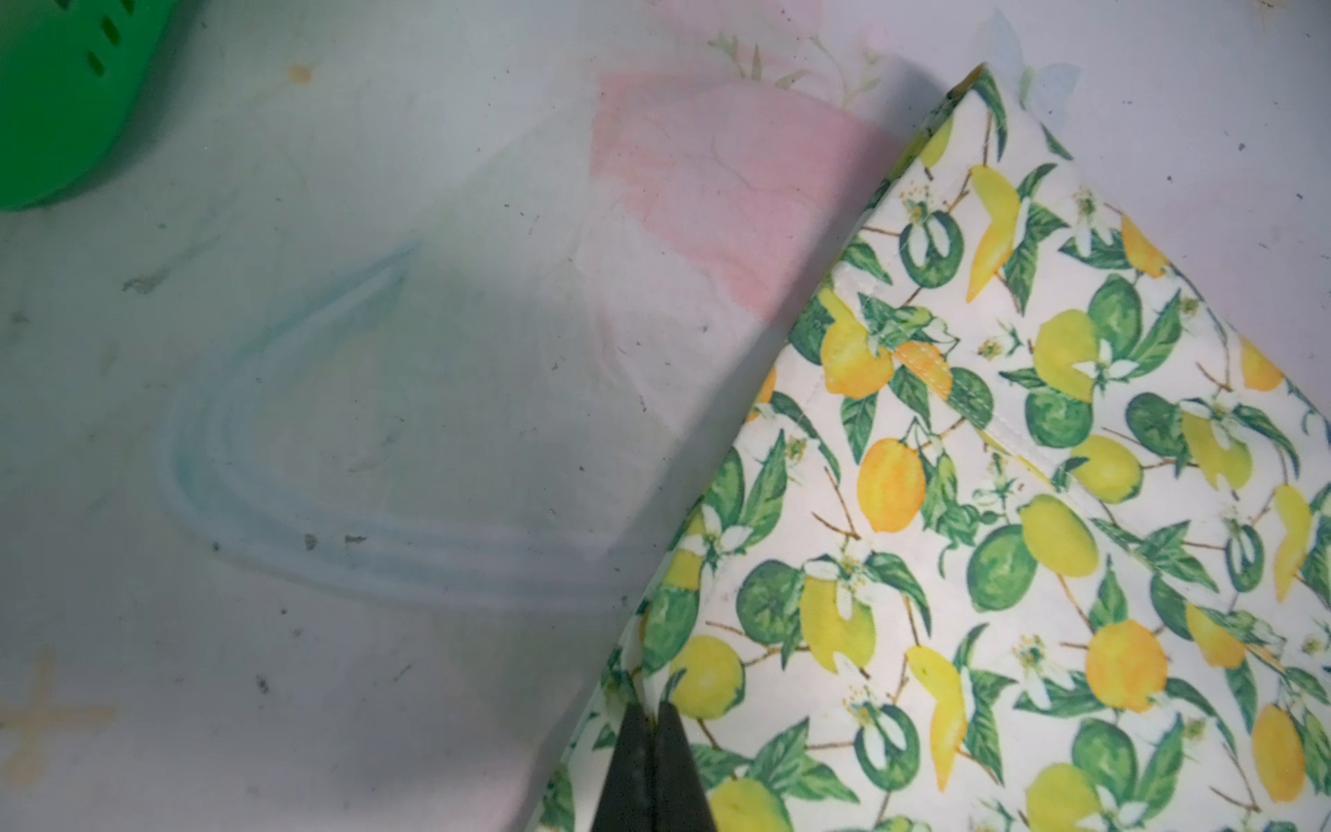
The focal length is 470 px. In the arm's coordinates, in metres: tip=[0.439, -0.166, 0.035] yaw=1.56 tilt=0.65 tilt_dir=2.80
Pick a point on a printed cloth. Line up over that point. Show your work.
Printed cloth: pixel (1008, 505)
Spot straight below the gripper: (639, 676)
Gap right in the image ≈ 0.110 m
Gap up in the image ≈ 0.036 m
Image right, in the arm's axes = (cos(yaw), sin(yaw)) = (cos(1.56), sin(1.56)) = (0.011, 1.000)
Image up, in the arm's axes = (-sin(yaw), cos(yaw)) = (-1.000, 0.011)
Move = gap right × image right + gap up × image up = 0.110 × (0.011, 1.000) + 0.036 × (-1.000, 0.011) = (-0.035, 0.110) m
New position = tip + move = (0.439, -0.166) + (-0.035, 0.110) = (0.404, -0.056) m
Length of the move = √((-0.035)² + 0.110²) = 0.115 m
Already lined up (within 0.02 m)? 0.115 ≥ 0.02, so no
